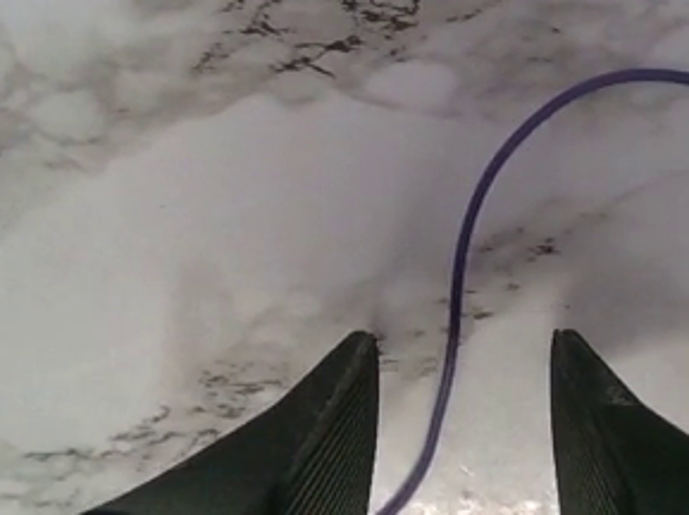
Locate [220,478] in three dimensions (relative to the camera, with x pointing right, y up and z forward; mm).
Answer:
(-11, -20, 90)

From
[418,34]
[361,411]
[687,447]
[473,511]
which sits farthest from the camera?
[473,511]

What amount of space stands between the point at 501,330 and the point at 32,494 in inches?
3.68

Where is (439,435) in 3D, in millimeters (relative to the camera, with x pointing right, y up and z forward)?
(17, -31, 161)

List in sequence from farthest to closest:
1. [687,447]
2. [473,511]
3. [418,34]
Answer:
[473,511]
[418,34]
[687,447]

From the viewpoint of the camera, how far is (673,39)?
0.130 m

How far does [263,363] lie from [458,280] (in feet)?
0.122

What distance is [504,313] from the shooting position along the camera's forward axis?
151 mm

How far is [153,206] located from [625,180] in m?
0.075

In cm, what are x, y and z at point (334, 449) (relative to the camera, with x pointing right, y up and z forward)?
(-0.1, -2.0, 9.7)

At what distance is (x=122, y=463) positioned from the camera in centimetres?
17.6

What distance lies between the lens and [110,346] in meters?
0.167

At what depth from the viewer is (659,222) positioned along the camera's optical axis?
0.140 metres

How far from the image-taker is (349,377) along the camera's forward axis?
12.3 centimetres

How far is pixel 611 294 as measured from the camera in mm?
146

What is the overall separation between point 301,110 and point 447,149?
2.3 cm

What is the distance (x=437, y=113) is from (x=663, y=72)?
0.034 metres

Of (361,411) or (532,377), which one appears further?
(532,377)

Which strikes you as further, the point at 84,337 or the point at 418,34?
the point at 84,337

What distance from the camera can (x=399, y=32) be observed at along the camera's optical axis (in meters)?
0.138

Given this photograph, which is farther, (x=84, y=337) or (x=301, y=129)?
(x=84, y=337)

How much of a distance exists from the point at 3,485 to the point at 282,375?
0.060 metres

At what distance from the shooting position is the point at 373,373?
13.2 cm
